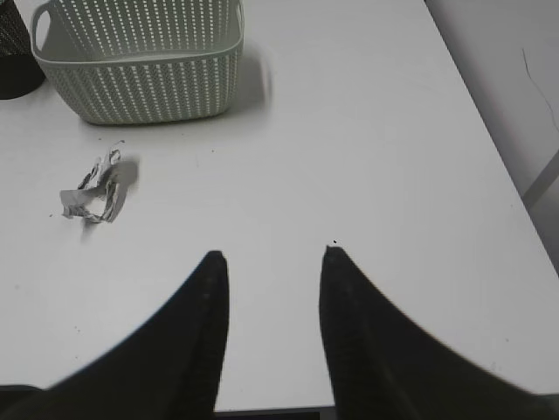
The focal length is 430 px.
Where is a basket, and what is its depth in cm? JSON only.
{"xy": [127, 61], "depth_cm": 39.3}
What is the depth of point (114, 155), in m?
0.45
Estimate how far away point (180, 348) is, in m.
0.07
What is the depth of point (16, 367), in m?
0.32
